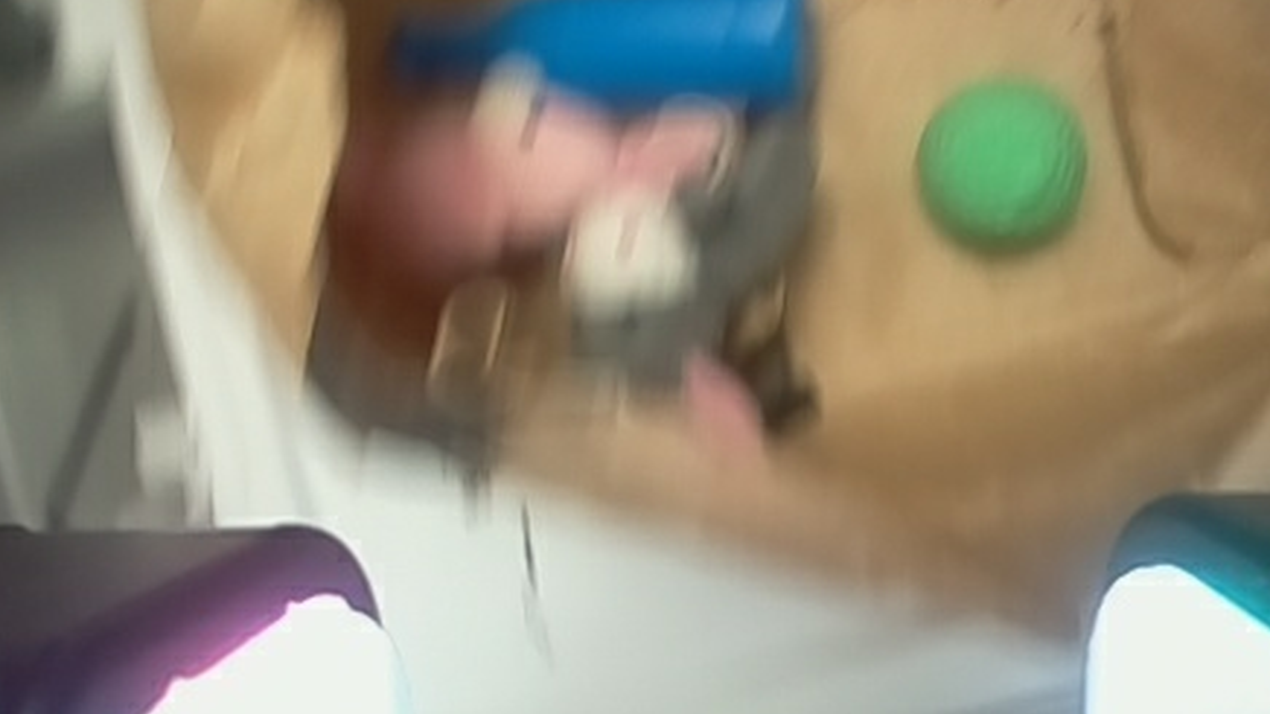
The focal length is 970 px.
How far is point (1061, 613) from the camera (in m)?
0.135
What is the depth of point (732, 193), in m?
0.222
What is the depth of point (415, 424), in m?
0.147
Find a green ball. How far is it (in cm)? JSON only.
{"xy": [1006, 147], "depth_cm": 24.9}
